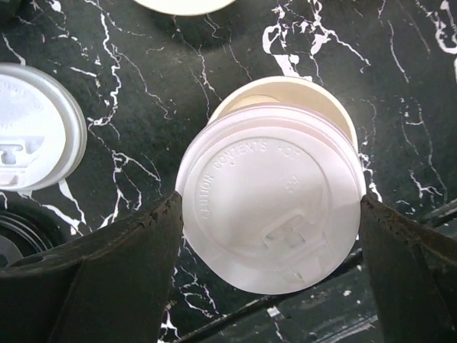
Prompt: Find the true width of the round white plastic lid located at (x=270, y=206). (Unit: centimetres) A rough figure will do.
Response: 8

